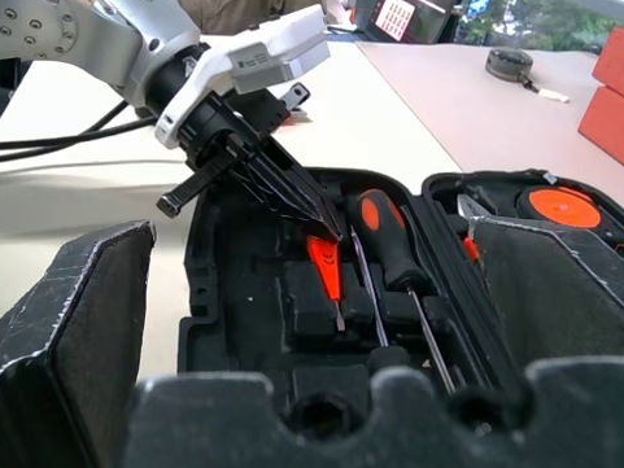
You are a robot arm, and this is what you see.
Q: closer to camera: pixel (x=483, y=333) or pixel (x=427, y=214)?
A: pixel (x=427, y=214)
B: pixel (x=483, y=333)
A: B
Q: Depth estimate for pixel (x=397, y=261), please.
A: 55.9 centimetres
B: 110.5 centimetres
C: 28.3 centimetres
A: C
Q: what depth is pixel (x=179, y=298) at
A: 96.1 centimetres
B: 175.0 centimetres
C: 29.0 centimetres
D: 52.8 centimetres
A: C
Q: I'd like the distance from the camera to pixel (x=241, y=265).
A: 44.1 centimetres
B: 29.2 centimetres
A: B
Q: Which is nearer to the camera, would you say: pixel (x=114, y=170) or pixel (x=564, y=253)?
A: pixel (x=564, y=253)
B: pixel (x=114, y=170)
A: A
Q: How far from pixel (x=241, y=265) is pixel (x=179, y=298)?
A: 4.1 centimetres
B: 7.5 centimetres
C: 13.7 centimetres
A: A
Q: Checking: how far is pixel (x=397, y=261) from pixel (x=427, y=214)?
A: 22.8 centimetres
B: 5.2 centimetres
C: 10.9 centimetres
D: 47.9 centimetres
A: B
